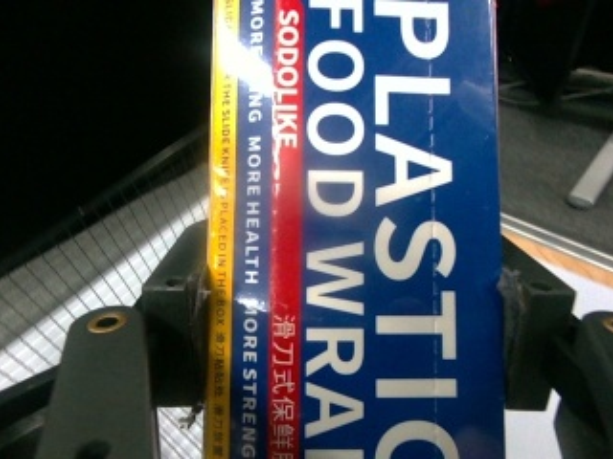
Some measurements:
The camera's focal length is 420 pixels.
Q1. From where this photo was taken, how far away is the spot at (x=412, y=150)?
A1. 7.1 centimeters

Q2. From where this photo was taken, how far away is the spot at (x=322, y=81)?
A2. 7.4 centimeters

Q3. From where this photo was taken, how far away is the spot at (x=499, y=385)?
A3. 6.8 centimeters

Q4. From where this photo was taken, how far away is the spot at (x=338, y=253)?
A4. 7.0 centimeters

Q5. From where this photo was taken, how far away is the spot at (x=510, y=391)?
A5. 6.8 centimeters

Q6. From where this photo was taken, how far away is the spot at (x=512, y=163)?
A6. 146.9 centimeters

